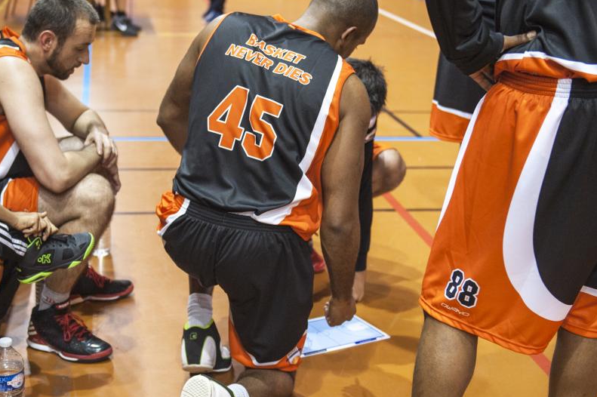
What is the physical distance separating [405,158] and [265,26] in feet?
9.01

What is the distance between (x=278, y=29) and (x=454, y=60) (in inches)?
32.0

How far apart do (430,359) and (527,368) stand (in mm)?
1217

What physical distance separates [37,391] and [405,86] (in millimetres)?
4998

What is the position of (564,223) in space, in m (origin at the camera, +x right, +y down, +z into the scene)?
(0.59, 0.06, 1.89)

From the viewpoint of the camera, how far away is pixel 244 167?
249 cm

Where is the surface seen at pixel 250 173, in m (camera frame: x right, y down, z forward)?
(-0.14, -0.08, 2.49)

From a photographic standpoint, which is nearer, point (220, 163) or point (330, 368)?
point (220, 163)

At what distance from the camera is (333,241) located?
2.48 m

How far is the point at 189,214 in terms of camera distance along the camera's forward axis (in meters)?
2.52

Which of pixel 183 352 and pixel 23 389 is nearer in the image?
pixel 23 389

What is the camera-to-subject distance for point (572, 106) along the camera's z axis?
5.99ft

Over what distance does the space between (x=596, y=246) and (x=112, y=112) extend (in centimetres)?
446

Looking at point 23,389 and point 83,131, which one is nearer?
point 23,389

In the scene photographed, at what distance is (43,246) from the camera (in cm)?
264

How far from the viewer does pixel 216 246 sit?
2485 mm

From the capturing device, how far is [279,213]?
8.15ft

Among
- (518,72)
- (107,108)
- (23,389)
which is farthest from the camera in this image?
(107,108)

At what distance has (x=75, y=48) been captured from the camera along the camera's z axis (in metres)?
2.87

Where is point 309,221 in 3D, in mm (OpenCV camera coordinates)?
(34, 71, 2562)

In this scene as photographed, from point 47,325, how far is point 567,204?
1.87m

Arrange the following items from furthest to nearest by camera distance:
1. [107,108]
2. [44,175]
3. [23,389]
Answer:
[107,108] > [44,175] > [23,389]

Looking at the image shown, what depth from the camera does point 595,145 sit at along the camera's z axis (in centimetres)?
184
